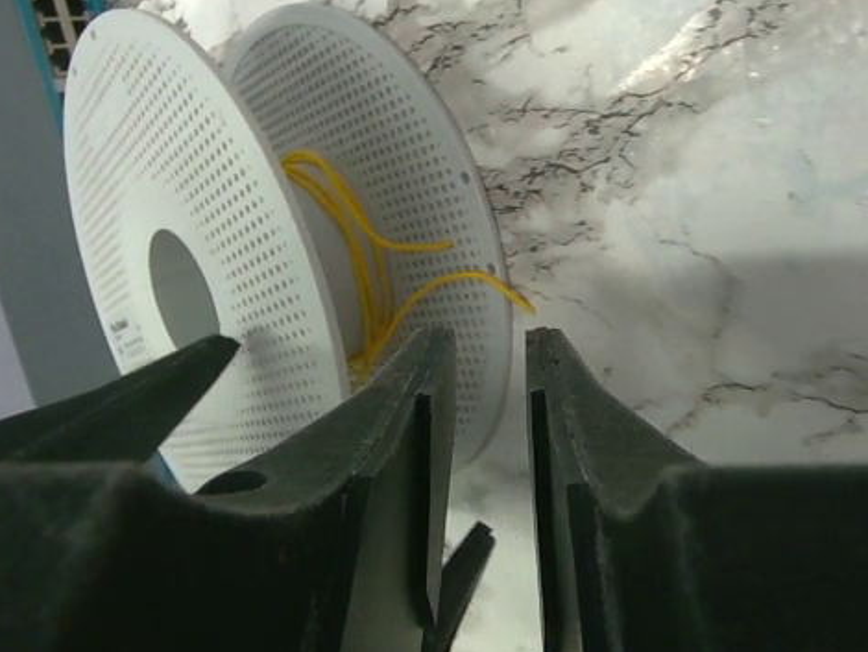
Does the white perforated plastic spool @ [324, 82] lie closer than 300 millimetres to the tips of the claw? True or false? true
